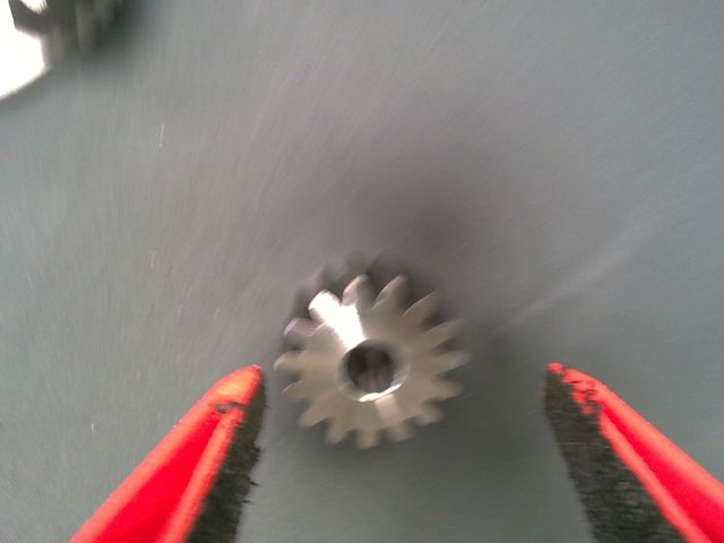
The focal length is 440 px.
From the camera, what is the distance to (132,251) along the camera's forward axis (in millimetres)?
136

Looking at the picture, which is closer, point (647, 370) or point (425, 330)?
point (425, 330)

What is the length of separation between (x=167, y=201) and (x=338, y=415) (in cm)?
8.6

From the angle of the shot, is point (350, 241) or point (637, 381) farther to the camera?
point (637, 381)

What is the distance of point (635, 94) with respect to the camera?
14.1 centimetres

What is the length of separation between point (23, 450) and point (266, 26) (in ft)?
0.528

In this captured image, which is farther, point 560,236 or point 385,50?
point 560,236

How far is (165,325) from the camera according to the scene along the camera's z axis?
0.144m

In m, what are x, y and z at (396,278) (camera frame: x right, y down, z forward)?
(0.009, 0.004, 0.138)

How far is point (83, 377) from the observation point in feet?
0.475

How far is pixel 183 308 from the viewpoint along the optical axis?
14.3 centimetres

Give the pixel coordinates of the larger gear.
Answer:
[372,360]

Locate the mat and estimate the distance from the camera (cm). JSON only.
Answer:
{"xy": [543, 136], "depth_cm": 14.1}

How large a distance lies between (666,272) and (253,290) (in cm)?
14.7

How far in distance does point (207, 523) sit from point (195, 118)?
0.108 m

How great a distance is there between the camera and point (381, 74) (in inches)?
5.14

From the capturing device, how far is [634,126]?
144mm

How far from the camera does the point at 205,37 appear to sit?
0.123 m

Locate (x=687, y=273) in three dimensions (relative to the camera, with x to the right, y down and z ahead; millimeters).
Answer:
(116, 3, 157)
